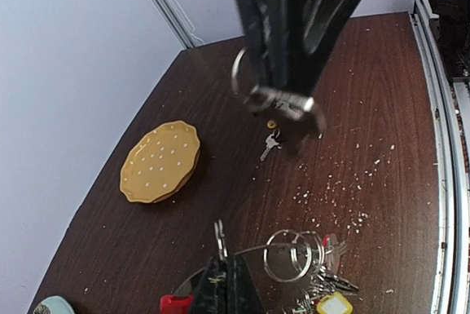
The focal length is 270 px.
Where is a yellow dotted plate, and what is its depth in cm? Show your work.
Location: (160, 161)
Opposite edges: (126, 198), (195, 129)
Span in pixels = √((195 - 126)² + (198 - 129)²) = 98 px
Real span ≈ 19.3 cm
Depth = focal length · real span / span in pixels = 270 · 19.3 / 98 = 53.2 cm
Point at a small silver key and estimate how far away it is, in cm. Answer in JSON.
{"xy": [282, 99], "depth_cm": 7.9}
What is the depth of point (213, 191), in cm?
44.3
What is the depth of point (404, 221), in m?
0.268
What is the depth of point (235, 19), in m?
0.808
